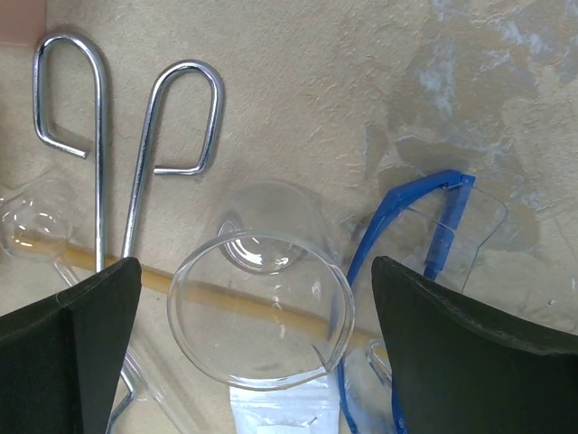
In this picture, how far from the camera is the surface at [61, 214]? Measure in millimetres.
179 millimetres
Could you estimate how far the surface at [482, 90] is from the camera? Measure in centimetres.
16.6 centimetres
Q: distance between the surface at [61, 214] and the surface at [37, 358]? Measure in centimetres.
12.1 centimetres
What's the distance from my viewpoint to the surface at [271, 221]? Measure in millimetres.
183 millimetres
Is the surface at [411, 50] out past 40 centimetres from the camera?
No
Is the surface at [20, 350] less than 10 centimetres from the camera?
Yes
